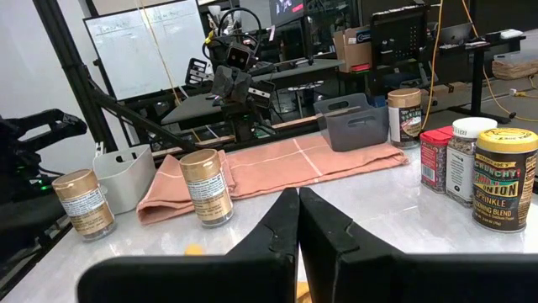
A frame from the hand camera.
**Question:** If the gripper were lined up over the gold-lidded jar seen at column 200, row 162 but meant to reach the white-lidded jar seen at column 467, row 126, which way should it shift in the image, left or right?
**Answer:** Right

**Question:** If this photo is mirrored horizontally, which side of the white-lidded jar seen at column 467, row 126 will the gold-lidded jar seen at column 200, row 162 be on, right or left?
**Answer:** Right

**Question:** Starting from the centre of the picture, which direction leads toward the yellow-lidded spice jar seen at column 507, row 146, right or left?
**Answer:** Right

